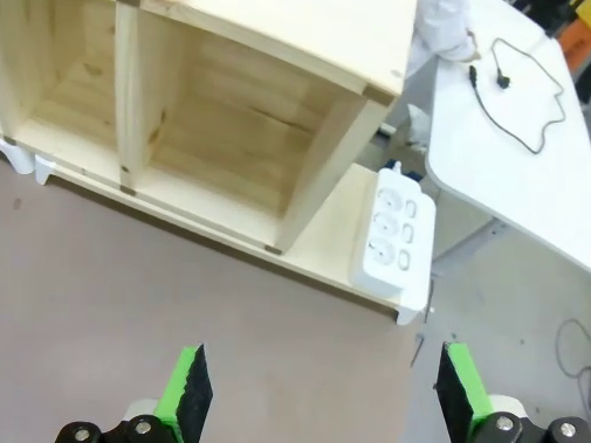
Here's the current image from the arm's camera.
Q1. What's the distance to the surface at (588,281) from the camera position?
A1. I'd say 84.5 inches.

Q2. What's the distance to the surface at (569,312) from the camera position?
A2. I'd say 77.6 inches.

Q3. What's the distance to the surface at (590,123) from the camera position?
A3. I'd say 127.8 inches.

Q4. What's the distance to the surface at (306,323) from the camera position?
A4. I'd say 21.2 inches.

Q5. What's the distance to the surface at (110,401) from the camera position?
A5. I'd say 16.6 inches.

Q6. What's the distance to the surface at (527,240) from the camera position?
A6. I'd say 82.7 inches.

